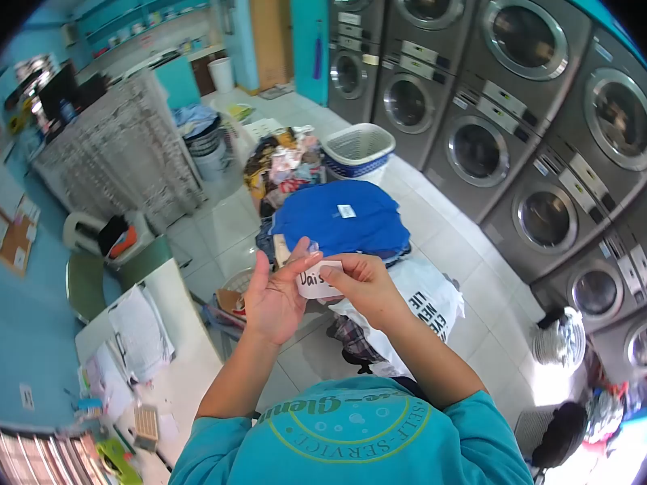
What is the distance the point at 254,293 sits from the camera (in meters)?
0.295

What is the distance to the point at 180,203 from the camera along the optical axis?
1.758 meters

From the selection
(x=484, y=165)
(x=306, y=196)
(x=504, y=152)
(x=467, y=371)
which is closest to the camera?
(x=467, y=371)

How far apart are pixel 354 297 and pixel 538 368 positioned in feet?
6.647

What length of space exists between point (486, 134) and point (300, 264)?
1.781m

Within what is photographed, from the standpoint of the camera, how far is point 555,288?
125.8 cm

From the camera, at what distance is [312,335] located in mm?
1429

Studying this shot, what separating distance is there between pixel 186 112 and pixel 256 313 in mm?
1957

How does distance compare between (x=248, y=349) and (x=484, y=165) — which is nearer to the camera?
(x=248, y=349)

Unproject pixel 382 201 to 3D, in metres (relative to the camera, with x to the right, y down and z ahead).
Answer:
(0.295, -0.209, 1.214)

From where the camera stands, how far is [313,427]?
8.99 inches

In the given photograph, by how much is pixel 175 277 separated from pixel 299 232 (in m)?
0.536

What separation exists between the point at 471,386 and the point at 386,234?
0.875 meters

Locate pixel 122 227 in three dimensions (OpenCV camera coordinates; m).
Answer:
(-1.446, -0.145, 1.361)

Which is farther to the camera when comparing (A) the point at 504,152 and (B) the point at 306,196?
(A) the point at 504,152

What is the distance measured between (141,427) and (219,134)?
2.088m

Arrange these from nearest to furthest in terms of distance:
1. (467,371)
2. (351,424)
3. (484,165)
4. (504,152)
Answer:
(351,424) → (467,371) → (504,152) → (484,165)

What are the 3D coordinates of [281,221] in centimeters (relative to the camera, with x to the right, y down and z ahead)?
(-19.4, -9.7, 114.1)

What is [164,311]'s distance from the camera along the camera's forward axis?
2.368 ft

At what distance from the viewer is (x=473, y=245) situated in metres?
1.718

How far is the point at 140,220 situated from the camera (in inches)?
53.42

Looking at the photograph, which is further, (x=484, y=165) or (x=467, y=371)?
(x=484, y=165)

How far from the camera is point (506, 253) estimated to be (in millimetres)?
1570
